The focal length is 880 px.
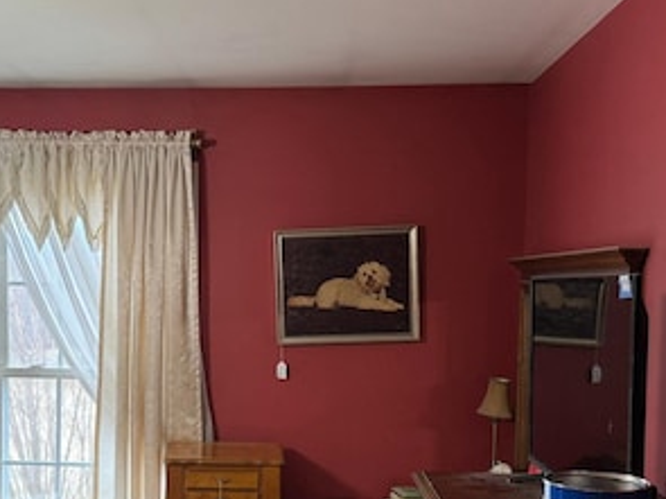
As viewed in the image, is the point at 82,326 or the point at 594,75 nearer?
the point at 594,75

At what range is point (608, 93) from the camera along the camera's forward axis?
2.80 m

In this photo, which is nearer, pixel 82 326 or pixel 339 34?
pixel 339 34

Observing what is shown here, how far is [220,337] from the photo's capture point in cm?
362

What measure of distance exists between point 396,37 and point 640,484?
1.91 metres

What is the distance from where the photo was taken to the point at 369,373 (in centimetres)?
364

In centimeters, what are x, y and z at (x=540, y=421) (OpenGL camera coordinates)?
(61, -52, -271)

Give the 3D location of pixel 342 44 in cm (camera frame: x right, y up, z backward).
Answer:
(2, 68, -309)

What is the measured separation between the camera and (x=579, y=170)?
3.06m

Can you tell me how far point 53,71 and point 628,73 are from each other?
202 cm

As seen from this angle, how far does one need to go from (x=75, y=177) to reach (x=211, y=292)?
73 centimetres

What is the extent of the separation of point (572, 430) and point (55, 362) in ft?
7.27

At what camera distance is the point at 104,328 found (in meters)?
3.54

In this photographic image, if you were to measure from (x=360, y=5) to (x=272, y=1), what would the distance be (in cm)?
26

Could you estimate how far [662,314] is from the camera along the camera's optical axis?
229 cm

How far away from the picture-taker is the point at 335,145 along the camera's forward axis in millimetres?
3695

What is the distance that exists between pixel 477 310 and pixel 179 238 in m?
1.24

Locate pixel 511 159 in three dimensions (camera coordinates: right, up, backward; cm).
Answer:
(70, 35, -373)

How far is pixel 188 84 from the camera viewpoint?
3.62 meters

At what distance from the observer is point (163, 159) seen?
3.61 m
